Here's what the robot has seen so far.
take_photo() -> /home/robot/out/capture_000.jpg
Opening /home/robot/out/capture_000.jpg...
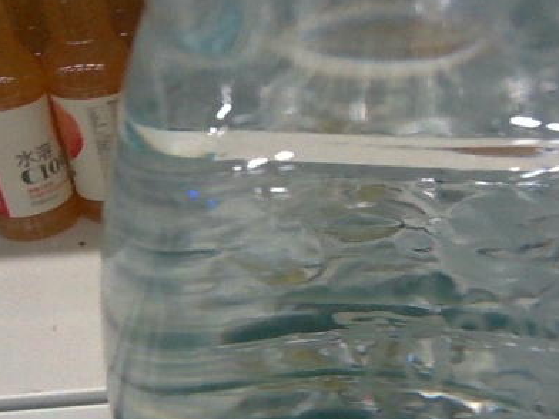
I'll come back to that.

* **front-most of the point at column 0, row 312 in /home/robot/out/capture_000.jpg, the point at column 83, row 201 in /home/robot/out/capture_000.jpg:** the point at column 0, row 312 in /home/robot/out/capture_000.jpg
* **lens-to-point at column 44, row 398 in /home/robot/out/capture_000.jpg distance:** 31.4 cm
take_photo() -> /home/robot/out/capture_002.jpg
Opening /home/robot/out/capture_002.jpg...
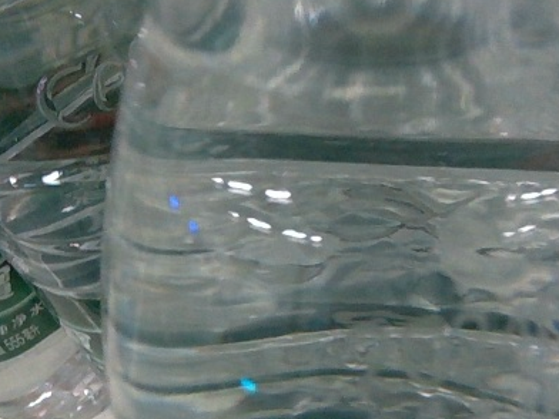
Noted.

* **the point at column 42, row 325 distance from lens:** 18.4 cm
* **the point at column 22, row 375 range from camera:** 19.4 cm
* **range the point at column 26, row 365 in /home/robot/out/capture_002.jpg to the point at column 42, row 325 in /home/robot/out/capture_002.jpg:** 1.8 cm
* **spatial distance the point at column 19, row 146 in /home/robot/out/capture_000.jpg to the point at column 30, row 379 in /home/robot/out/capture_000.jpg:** 16.3 cm
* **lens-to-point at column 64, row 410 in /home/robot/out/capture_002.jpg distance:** 22.0 cm
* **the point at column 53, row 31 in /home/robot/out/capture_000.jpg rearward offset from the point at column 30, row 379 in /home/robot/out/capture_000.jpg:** 6.6 cm
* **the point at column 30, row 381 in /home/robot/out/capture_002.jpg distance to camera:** 19.8 cm
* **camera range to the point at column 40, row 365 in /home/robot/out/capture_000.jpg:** 33.2 cm
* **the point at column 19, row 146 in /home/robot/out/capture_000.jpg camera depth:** 39.7 cm
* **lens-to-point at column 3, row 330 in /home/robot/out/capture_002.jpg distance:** 17.4 cm
